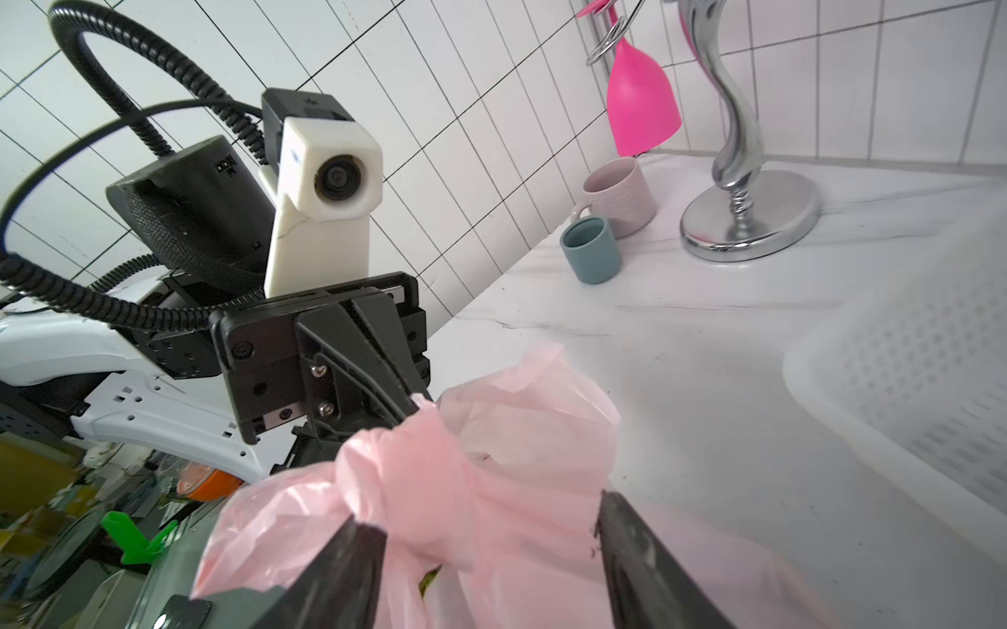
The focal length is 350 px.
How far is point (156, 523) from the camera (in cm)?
77.0
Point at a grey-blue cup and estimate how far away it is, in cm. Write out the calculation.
Position in the image: (592, 256)
Edge pixels: (579, 219), (604, 281)
Apparent size = sqrt((604 - 579)**2 + (281 - 219)**2) = 67 px
Physical size ~ 9.9 cm
Distance = focal length * physical size / apparent size = 350 * 9.9 / 67 = 51.7 cm
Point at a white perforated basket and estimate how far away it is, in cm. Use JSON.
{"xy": [897, 372], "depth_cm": 24.6}
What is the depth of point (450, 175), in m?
0.65
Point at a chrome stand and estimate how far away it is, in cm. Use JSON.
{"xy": [750, 217], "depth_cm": 44.1}
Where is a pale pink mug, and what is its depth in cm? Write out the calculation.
Position in the image: (617, 193)
Edge pixels: (595, 171), (625, 236)
Apparent size = sqrt((625 - 595)**2 + (236 - 171)**2) = 72 px
Physical size ~ 11.5 cm
Distance = focal length * physical size / apparent size = 350 * 11.5 / 72 = 55.9 cm
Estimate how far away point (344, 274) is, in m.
0.18
